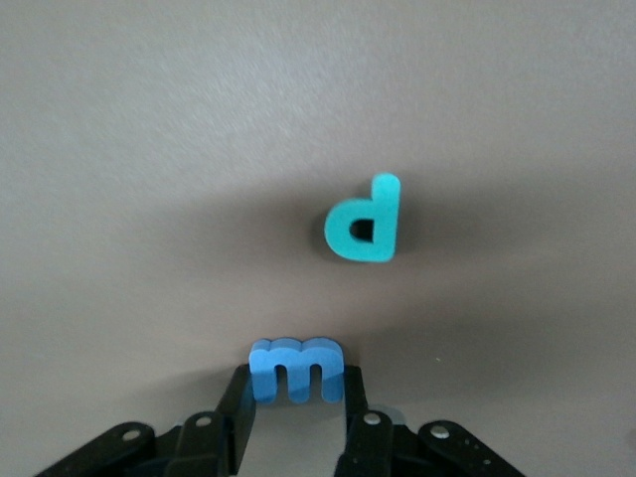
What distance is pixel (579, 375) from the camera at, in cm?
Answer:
around 15.8 centimetres
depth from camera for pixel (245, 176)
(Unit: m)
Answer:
around 0.142 metres
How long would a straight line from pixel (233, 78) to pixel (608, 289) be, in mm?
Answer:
around 165 millimetres
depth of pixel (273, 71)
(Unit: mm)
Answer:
around 135 millimetres
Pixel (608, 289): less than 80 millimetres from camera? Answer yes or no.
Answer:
no
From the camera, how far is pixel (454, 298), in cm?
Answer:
around 15.2 centimetres
